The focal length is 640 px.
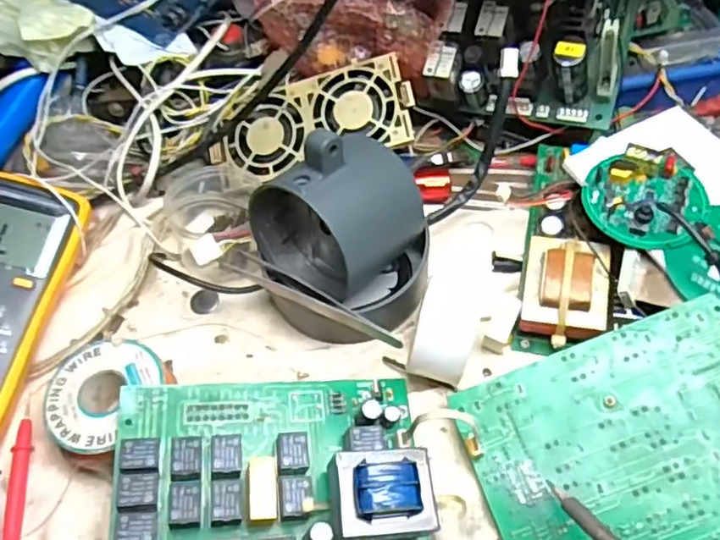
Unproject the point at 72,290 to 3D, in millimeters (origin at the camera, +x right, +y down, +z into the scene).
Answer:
(-194, 14, 433)

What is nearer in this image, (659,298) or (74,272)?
(659,298)

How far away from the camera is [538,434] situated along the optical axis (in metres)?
0.344

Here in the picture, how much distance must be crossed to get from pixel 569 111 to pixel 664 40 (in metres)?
0.109

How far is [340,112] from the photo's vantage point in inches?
17.35

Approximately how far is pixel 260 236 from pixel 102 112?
201 mm

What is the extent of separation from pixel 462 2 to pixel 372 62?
7.1 centimetres

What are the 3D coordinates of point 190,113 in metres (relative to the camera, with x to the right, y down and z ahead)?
(-0.122, -0.112, 0.462)

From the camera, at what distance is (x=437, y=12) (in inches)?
16.88

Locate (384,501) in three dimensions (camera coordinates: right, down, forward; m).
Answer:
(0.012, 0.111, 0.307)

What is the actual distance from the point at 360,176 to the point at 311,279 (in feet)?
0.271

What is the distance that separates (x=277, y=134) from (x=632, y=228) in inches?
9.44

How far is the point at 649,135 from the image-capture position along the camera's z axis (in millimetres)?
414

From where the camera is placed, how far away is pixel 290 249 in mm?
405

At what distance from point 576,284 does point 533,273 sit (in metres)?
0.027

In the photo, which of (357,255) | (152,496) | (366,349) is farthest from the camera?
(366,349)

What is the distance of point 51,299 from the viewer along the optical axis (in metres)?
0.408

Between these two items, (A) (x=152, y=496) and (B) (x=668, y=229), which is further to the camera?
(B) (x=668, y=229)

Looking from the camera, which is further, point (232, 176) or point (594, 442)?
point (232, 176)

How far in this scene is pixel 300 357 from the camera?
401 millimetres

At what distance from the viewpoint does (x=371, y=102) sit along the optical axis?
1.435 feet

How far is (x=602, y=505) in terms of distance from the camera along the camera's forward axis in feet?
1.063

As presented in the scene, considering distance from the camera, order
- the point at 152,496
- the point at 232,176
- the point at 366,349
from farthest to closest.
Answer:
the point at 232,176, the point at 366,349, the point at 152,496
